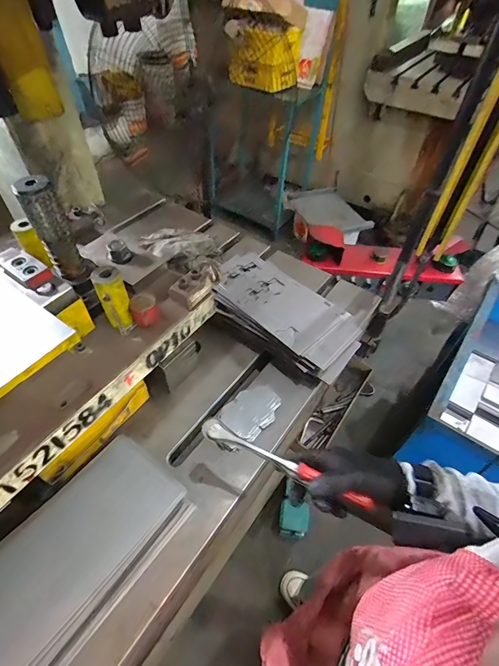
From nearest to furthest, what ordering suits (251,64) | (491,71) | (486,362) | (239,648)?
(491,71)
(239,648)
(486,362)
(251,64)

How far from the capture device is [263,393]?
2.013 ft

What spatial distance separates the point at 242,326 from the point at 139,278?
0.21m

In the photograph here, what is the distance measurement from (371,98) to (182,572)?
2.72 meters

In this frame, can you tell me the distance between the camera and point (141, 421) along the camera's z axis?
23.70 inches

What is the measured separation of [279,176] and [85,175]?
2027mm

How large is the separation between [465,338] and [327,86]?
6.136 feet

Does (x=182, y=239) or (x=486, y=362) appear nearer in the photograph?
(x=182, y=239)

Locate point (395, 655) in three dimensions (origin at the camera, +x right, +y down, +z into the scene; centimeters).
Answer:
(9.7, 21.3, 23.1)

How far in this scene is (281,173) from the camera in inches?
105.20

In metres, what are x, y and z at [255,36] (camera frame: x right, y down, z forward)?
(0.035, -1.706, 2.013)

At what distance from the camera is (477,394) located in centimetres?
135.5

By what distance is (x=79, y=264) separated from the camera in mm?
551

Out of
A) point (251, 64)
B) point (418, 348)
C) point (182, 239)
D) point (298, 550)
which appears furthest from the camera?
point (251, 64)

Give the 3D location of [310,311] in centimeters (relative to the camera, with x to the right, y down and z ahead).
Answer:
(12.1, -4.3, 69.6)

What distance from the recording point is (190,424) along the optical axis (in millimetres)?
608

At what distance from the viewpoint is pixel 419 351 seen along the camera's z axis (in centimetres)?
185.3

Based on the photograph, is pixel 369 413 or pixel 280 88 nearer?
pixel 369 413

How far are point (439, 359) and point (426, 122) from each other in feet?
5.37

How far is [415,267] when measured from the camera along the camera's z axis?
1.21m

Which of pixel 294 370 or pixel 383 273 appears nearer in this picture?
pixel 294 370

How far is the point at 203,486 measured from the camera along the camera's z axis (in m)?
0.53

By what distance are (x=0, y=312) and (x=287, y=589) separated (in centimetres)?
119.8
